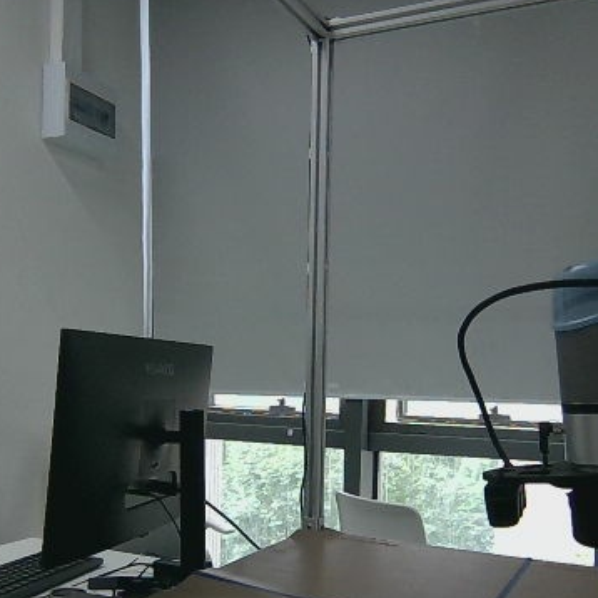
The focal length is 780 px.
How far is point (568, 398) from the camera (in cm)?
56.3
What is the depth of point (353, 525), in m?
2.18
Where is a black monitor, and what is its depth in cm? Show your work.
Pixel: (126, 393)
Opposite edges: (123, 548), (132, 336)
Size in pixels = sqrt((132 - 123)^2 + (548 - 336)^2) = 212 px
True size: about 32.3 cm
Distance from the camera = focal length * true size / size in pixels = 780 * 32.3 / 212 = 118.8 cm
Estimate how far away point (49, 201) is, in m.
2.54
